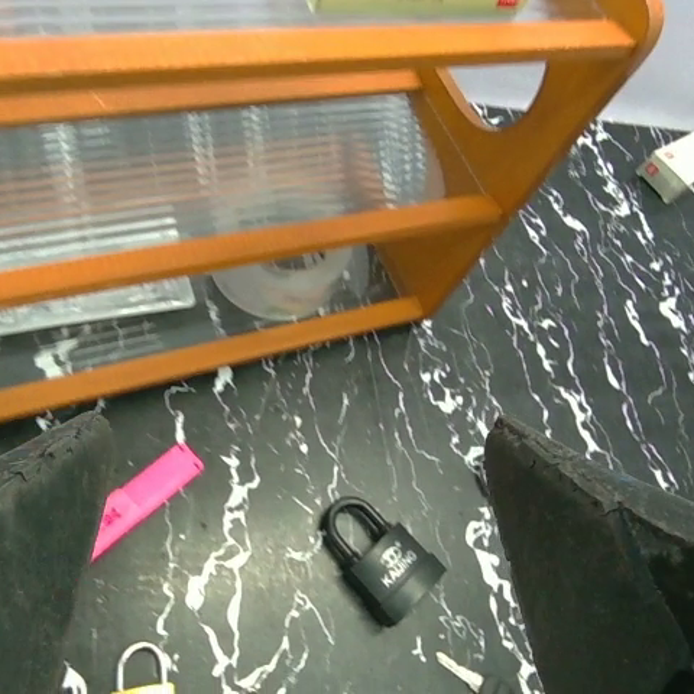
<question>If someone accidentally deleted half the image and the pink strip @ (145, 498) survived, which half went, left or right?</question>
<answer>right</answer>
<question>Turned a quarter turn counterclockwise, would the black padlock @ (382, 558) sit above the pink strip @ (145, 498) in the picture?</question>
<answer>yes</answer>
